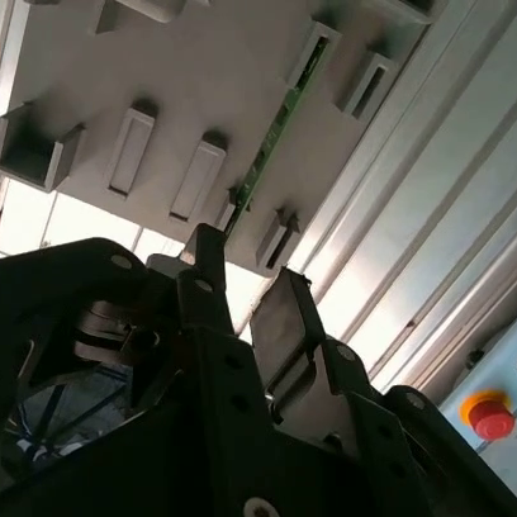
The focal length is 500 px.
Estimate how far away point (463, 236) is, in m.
0.349
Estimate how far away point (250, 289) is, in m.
0.380
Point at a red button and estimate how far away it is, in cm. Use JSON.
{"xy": [491, 418], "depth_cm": 35.7}
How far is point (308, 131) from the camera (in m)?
0.310
